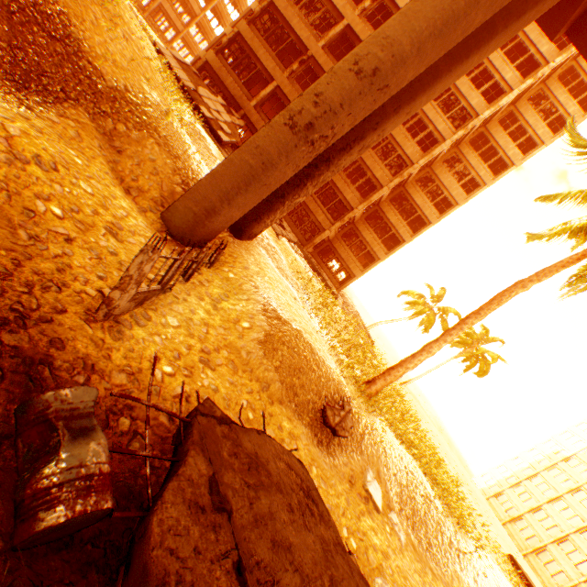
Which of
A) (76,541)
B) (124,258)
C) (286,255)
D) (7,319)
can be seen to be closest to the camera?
(76,541)

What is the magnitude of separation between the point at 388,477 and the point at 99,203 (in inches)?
437

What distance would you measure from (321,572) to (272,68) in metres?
26.0

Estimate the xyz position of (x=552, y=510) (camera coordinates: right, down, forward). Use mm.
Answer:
(36499, 30556, 41344)

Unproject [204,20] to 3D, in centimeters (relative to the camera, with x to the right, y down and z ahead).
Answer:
(-1214, -3704, 3984)

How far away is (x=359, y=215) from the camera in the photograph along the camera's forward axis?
27984 millimetres

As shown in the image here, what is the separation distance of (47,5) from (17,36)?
1285 mm

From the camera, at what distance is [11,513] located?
216 cm

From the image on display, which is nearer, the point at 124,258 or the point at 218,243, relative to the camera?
the point at 124,258

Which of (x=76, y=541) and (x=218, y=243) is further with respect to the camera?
(x=218, y=243)

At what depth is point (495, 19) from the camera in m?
9.23

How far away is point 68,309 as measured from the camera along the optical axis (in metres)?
4.07

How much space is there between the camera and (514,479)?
4903cm

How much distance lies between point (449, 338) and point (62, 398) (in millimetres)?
11449

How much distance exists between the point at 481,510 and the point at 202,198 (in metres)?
45.4

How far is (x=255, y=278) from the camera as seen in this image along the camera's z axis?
1038cm

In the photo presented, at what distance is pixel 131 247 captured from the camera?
644cm

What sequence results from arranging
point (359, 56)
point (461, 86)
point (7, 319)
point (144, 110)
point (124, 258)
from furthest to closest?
point (461, 86) > point (144, 110) > point (359, 56) > point (124, 258) > point (7, 319)

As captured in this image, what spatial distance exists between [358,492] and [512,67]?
31676mm

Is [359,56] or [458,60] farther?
[458,60]

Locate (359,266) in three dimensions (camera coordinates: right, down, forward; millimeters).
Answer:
(6942, -2825, 30641)

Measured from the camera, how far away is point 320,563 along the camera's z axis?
353 cm

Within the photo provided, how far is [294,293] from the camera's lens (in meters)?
12.8
